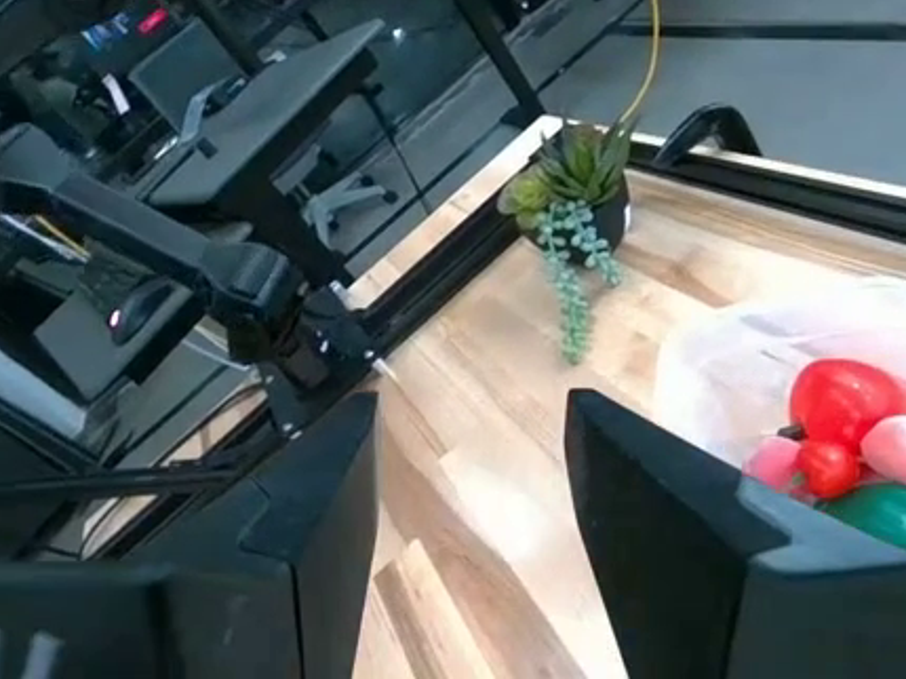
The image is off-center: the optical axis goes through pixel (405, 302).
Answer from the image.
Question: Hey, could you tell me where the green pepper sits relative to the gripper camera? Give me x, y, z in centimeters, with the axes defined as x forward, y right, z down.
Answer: (28.3, 20.1, 8.8)

